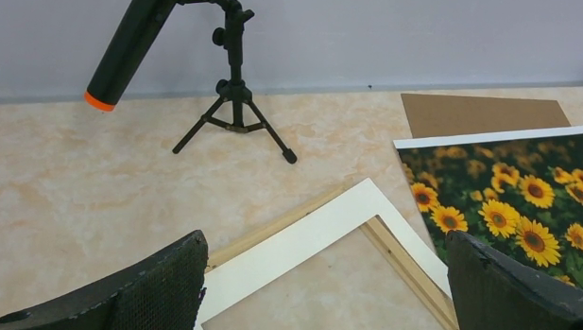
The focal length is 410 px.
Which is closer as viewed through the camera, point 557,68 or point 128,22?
point 128,22

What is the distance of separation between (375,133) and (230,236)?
0.912 ft

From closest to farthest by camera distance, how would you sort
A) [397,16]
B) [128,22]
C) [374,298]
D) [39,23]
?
[128,22] → [374,298] → [39,23] → [397,16]

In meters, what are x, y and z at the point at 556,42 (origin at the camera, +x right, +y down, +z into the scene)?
(0.472, -0.220, 0.698)

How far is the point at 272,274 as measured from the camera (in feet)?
1.582

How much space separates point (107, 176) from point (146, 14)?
0.757 feet

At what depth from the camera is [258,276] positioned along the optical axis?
0.480 m

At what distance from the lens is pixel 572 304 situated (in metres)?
0.074

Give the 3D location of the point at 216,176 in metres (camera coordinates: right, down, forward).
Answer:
(-0.100, 0.016, 0.566)

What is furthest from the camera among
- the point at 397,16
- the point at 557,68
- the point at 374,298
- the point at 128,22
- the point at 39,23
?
the point at 557,68

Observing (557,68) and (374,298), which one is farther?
(557,68)

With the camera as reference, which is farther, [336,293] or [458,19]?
[458,19]

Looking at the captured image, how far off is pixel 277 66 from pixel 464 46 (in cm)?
31.9

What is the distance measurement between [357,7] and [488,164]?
12.20 inches

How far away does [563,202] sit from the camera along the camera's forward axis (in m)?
0.580

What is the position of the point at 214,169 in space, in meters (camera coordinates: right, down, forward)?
(-0.104, 0.007, 0.572)

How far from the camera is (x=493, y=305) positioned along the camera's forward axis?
0.100 metres

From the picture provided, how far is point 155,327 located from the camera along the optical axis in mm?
104

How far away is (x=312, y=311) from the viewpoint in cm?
46.0

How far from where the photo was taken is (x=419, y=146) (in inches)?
24.65

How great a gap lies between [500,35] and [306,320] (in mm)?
562

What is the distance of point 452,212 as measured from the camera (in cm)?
55.5
